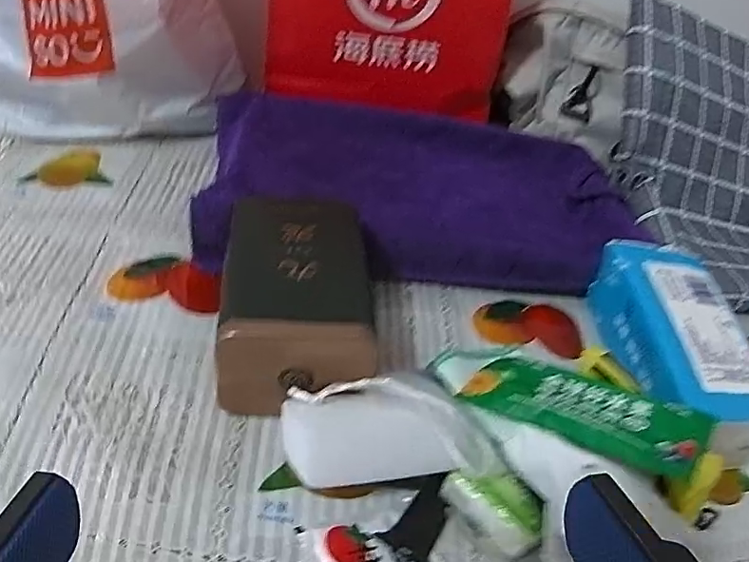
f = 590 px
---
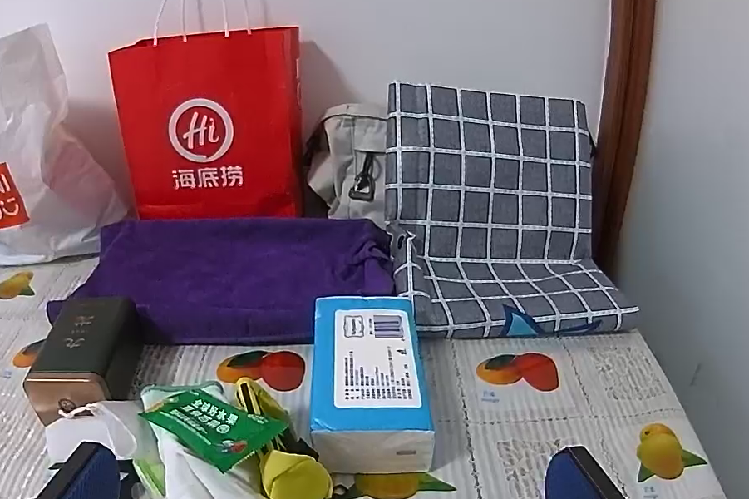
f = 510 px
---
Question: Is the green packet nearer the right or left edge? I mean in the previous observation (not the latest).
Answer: Right

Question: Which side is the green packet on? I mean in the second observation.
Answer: Left

